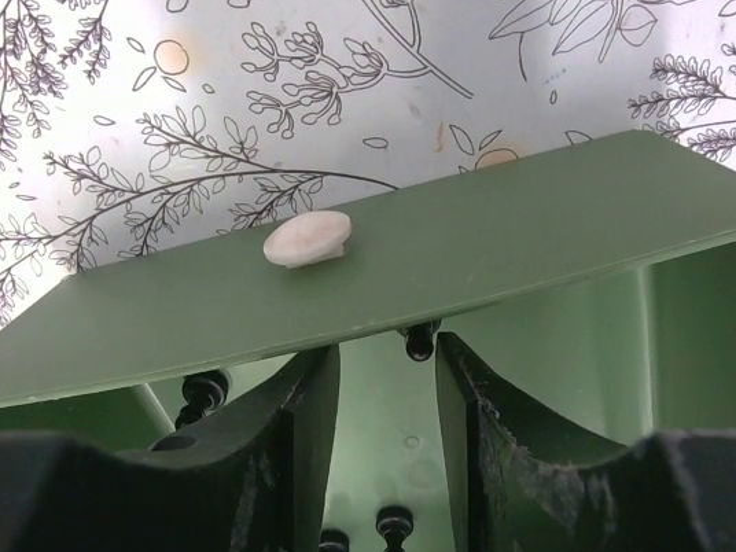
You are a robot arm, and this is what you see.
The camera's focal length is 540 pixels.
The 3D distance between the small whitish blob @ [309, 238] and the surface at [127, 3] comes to 8 cm.
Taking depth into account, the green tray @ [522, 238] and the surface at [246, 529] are 7 cm apart.
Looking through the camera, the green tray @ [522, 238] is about 11 cm away.
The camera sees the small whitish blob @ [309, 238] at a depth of 12 cm.
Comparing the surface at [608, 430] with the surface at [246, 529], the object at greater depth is the surface at [608, 430].
